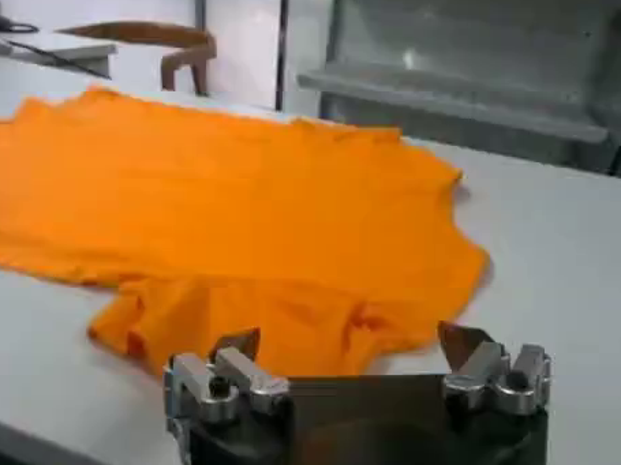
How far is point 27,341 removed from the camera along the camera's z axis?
0.840 ft

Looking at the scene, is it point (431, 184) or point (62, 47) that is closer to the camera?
point (431, 184)

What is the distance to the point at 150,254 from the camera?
1.100ft

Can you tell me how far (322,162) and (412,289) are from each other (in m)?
0.254

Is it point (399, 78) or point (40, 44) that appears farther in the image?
point (399, 78)

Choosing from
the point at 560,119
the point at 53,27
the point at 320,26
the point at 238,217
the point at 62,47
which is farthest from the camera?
the point at 53,27

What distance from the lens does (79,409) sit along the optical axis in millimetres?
219

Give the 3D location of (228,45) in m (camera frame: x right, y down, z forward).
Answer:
(-0.365, -0.842, 2.081)

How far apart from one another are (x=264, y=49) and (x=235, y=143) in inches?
63.37

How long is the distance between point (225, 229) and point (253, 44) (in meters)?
1.859

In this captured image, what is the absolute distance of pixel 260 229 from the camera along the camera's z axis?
1.244ft

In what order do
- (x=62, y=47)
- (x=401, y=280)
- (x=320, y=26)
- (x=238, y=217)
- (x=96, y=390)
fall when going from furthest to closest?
(x=320, y=26)
(x=62, y=47)
(x=238, y=217)
(x=401, y=280)
(x=96, y=390)

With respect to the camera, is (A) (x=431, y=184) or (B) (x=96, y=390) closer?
(B) (x=96, y=390)

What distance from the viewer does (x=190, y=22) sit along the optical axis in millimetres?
2115

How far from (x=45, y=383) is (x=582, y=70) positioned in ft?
5.513

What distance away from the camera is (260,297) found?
0.295m

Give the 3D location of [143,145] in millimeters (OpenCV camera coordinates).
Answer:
(-189, -99, 531)

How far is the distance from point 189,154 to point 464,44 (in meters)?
1.326

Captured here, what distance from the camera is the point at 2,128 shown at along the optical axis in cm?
54.1

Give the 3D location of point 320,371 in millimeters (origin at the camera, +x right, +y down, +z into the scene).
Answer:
(5, 74, 240)

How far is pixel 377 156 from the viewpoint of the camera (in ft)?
1.853

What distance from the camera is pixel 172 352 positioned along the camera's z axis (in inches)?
9.83

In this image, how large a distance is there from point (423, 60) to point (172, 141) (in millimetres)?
1288
